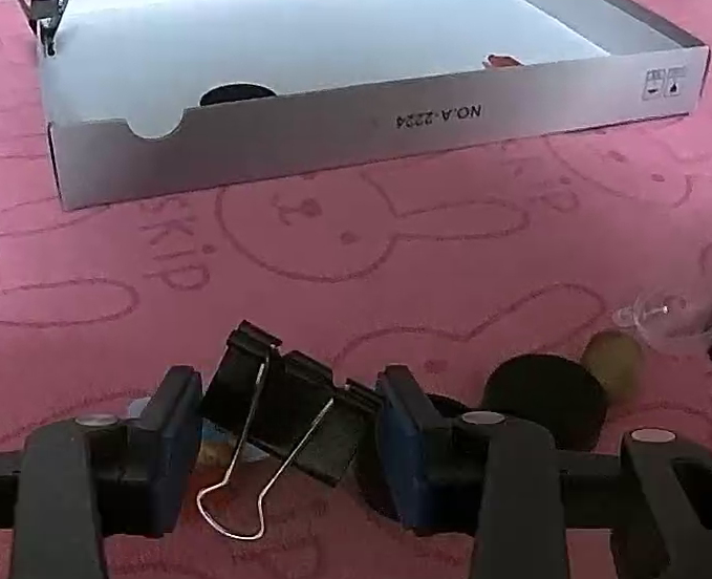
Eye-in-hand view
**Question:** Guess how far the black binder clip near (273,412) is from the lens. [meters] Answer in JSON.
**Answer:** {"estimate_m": 0.146}

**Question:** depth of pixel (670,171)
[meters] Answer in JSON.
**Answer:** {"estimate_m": 0.312}

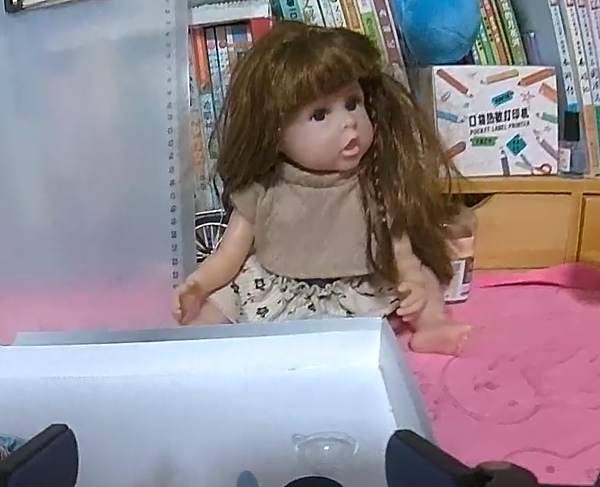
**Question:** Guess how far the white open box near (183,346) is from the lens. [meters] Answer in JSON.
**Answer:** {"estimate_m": 0.346}

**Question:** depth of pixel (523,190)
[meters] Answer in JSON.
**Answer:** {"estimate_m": 0.462}

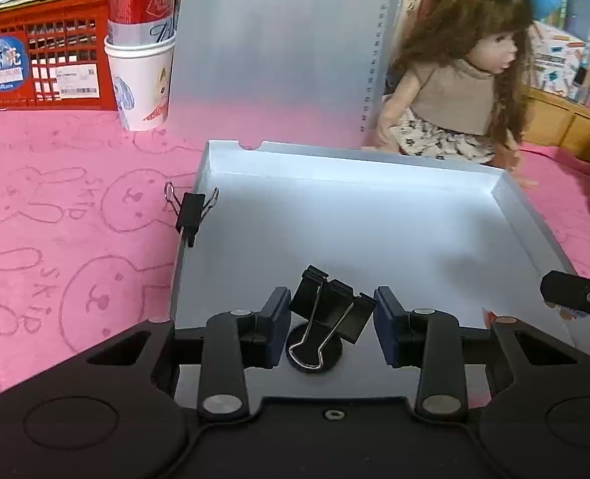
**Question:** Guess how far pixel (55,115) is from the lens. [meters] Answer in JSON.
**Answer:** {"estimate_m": 0.361}

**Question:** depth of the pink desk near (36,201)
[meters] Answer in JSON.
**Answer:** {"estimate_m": 0.267}

